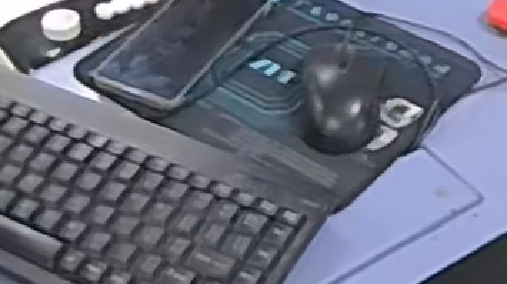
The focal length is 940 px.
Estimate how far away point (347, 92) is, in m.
0.668
